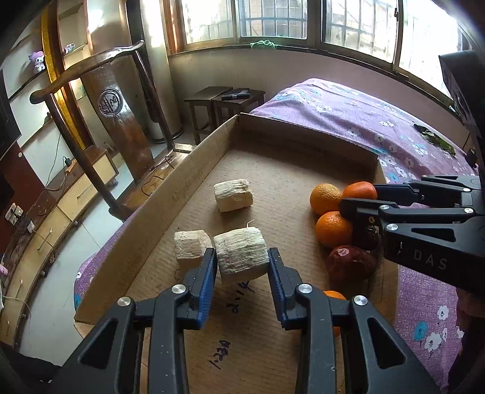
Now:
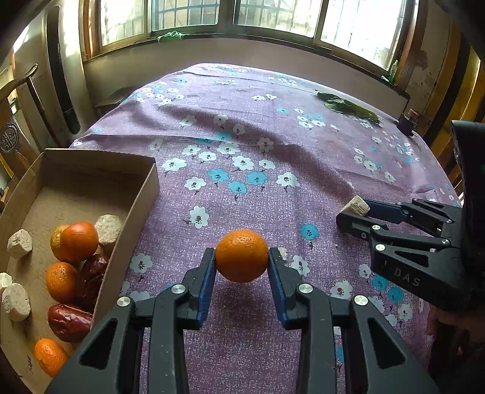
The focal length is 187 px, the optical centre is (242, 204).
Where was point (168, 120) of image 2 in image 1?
[337, 126]
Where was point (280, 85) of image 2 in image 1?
[388, 112]
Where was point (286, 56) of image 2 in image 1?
[371, 80]
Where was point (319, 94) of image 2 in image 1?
[415, 125]
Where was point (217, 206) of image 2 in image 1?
hidden
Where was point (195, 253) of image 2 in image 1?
hidden
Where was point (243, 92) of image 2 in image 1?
[371, 116]
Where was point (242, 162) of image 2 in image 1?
[401, 172]
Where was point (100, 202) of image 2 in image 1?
[331, 176]
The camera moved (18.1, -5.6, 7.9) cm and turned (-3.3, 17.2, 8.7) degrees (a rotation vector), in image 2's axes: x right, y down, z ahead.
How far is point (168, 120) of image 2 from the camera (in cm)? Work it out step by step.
Same point in image 1: (337, 126)
Lens distortion: too large to triangulate
Depth by eye: about 25.9 cm
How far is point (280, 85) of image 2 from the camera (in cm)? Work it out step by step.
Same point in image 1: (388, 112)
Lens distortion: too large to triangulate
Depth by eye: about 42.4 cm
